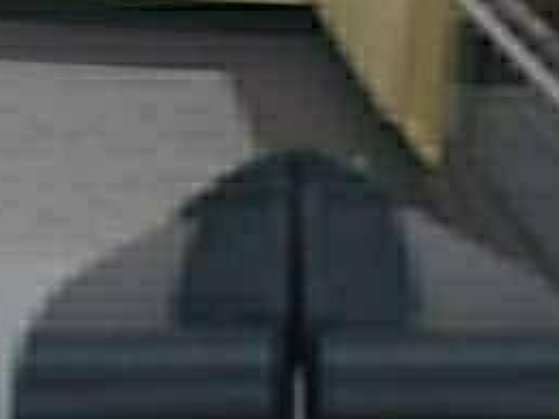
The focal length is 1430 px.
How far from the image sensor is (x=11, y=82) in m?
3.420

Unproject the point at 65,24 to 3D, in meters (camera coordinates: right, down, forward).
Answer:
(-0.572, -0.495, 3.827)

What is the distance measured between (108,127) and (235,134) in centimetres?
28.8

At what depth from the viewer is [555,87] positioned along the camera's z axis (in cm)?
210.8

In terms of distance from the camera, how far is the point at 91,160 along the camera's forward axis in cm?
307.9

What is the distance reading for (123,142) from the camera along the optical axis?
317.9 centimetres

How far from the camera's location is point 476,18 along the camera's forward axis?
2439 mm

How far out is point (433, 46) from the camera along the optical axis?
310.2 cm

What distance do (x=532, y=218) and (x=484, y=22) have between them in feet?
1.168

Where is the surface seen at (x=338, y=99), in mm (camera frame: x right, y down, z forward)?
(147, -272, 3550)

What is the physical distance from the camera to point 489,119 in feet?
7.991

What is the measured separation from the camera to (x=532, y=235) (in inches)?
88.91

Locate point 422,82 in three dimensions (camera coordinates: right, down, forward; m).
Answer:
(0.314, -0.278, 3.128)

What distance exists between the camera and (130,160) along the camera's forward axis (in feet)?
10.169
